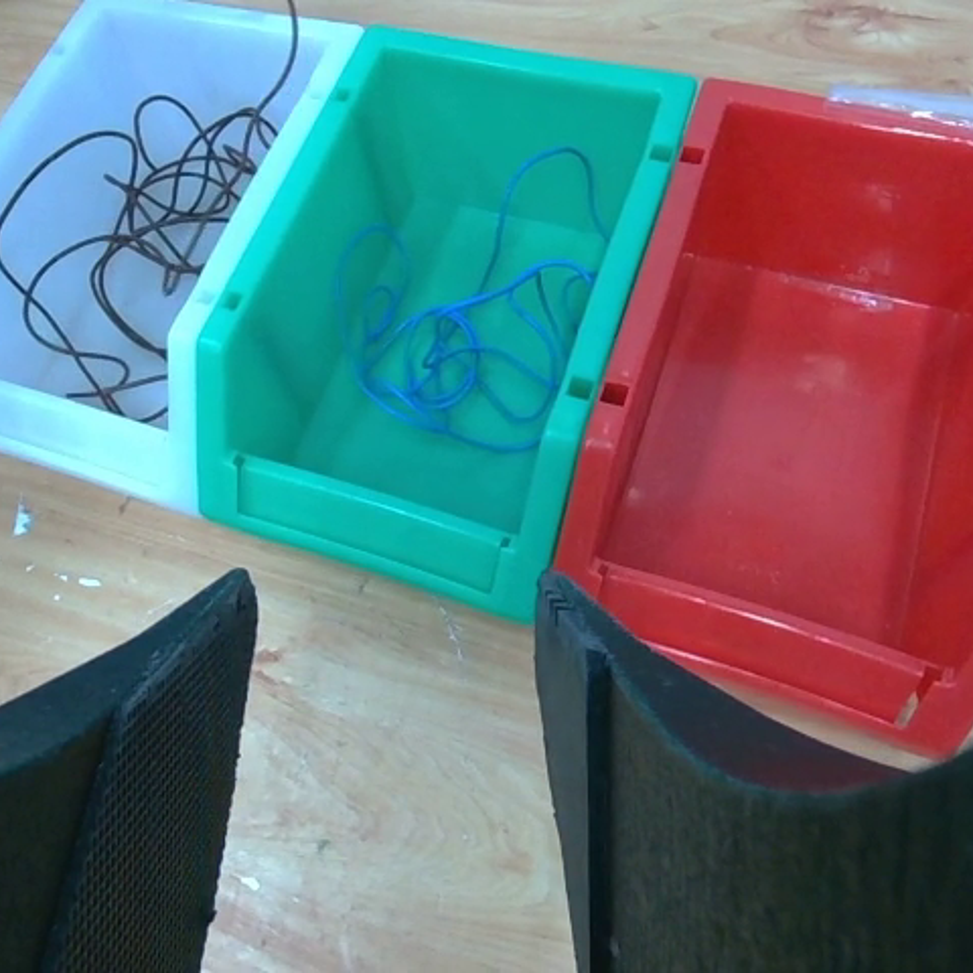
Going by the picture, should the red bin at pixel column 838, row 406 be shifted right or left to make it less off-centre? left
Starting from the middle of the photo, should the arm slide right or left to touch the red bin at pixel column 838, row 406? right
